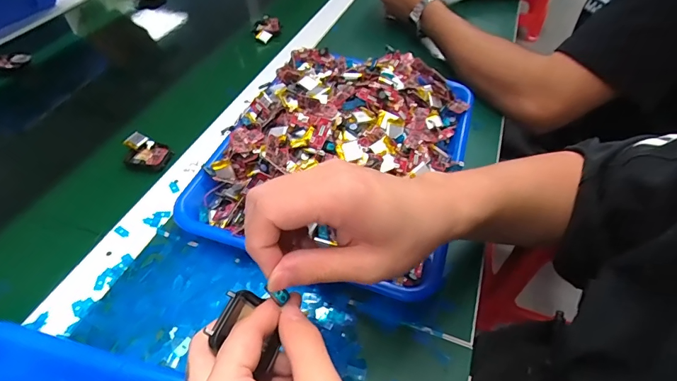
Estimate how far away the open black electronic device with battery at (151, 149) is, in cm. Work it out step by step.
Edges: (123, 142), (167, 164)
True span ≈ 5.5 cm
Span in pixels = √((167 − 123)² + (164 − 142)²) = 49 px
Focal length ≈ 400 px
Distance from the camera = focal length × true span / span in pixels = 400 × 5.5 / 49 = 44.9 cm
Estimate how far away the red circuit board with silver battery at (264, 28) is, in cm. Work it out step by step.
Edges: (254, 38), (278, 19)
True span ≈ 5.0 cm
Span in pixels = √((278 − 254)² + (38 − 19)²) = 31 px
Distance from the camera = focal length × true span / span in pixels = 400 × 5.0 / 31 = 64.5 cm
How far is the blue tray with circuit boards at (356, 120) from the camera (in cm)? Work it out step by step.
Edges: (177, 198), (440, 281)
True span ≈ 30.2 cm
Span in pixels = √((440 − 177)² + (281 − 198)²) = 276 px
Distance from the camera = focal length × true span / span in pixels = 400 × 30.2 / 276 = 43.8 cm
